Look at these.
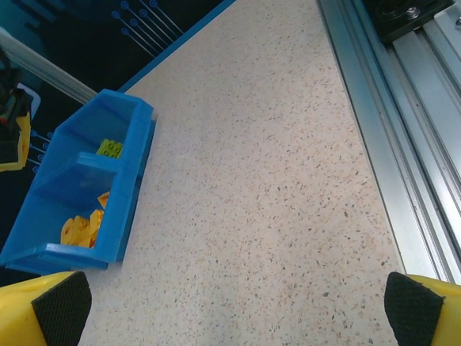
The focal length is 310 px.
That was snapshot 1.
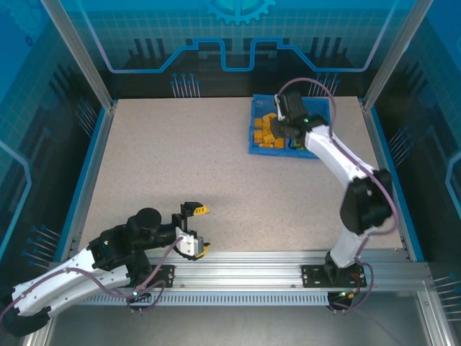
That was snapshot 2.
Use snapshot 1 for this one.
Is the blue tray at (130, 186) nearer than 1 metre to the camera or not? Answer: yes
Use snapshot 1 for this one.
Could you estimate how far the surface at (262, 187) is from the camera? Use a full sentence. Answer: In camera coordinates, the surface at (262, 187) has a depth of 0.362 metres.
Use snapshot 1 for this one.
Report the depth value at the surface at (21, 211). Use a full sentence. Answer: The surface at (21, 211) appears at a camera distance of 0.577 metres.
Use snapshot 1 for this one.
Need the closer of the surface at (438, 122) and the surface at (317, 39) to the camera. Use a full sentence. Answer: Comparing the surface at (438, 122) and the surface at (317, 39), the smaller distance from the camera belongs to the surface at (438, 122).
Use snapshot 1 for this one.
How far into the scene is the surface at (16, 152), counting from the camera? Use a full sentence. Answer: The surface at (16, 152) appears at a camera distance of 0.347 metres.
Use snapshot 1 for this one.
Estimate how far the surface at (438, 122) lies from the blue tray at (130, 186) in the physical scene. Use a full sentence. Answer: The estimated distance from the surface at (438, 122) to the blue tray at (130, 186) is 0.432 metres.
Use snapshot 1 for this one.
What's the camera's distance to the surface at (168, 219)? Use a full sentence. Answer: The z-distance from the camera to the surface at (168, 219) is 0.454 metres.
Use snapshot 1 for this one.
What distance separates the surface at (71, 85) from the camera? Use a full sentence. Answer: From where the picture was taken, the surface at (71, 85) is about 0.885 metres away.
